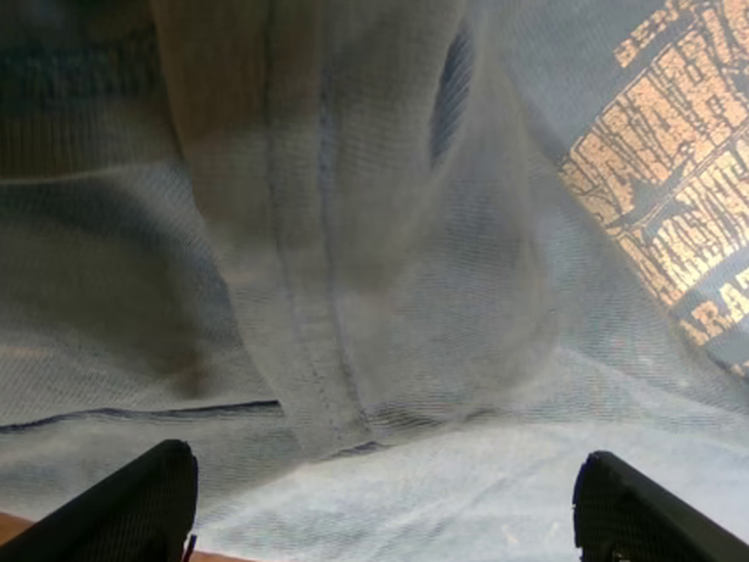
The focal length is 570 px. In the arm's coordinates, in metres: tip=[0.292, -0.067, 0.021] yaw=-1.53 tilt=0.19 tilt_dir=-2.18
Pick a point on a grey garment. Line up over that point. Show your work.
Grey garment: at (359, 312)
Where the gripper would land: (373, 400)
Offset right in the image ≈ -0.002 m
Offset up in the image ≈ 0.025 m
Image right, in the arm's axes = (cos(yaw), sin(yaw)) = (cos(-1.53), sin(-1.53)) = (0.041, -0.999)
Image up, in the arm's axes = (-sin(yaw), cos(yaw)) = (0.999, 0.041)
Move = offset right * image right + offset up * image up = -0.002 * (0.041, -0.999) + 0.025 * (0.999, 0.041) = (0.025, 0.003) m
Target = tip + move = (0.292, -0.067) + (0.025, 0.003) = (0.317, -0.064) m
Length of the move = sqrt(0.025^2 + 0.003^2) = 0.025 m
Already lined up (within 0.02 m)? 0.025 >= 0.02, so no
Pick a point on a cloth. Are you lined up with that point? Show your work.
Cloth: at (315, 135)
Where the gripper would land: (373, 400)
Offset right in the image ≈ -0.008 m
Offset up in the image ≈ 0.058 m
Image right, in the arm's axes = (cos(yaw), sin(yaw)) = (cos(-1.53), sin(-1.53)) = (0.041, -0.999)
Image up, in the arm's axes = (-sin(yaw), cos(yaw)) = (0.999, 0.041)
Move = offset right * image right + offset up * image up = -0.008 * (0.041, -0.999) + 0.058 * (0.999, 0.041) = (0.058, 0.010) m
Target = tip + move = (0.292, -0.067) + (0.058, 0.010) = (0.350, -0.057) m
Length of the move = sqrt(0.058^2 + 0.010^2) = 0.059 m
Lined up (within 0.02 m)? 0.059 >= 0.02, so no
